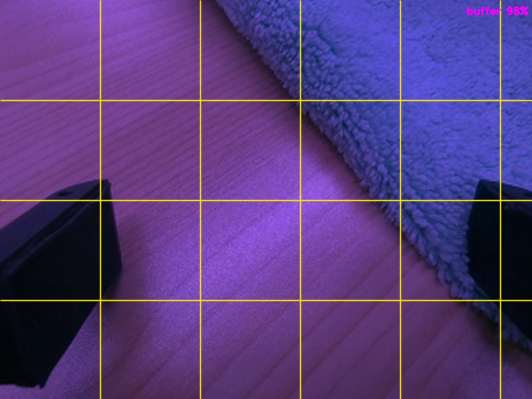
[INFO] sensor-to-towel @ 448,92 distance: 0.107 m.
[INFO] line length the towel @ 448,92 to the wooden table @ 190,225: 0.085 m.
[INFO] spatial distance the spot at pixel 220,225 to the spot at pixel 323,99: 0.045 m.
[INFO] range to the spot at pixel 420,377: 0.087 m.
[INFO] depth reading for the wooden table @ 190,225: 0.101 m.
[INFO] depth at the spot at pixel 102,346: 0.088 m.
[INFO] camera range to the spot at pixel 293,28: 0.102 m.
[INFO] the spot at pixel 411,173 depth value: 0.092 m.
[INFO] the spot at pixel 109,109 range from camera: 0.116 m.
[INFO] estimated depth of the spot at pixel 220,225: 0.101 m.
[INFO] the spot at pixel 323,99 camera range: 0.100 m.
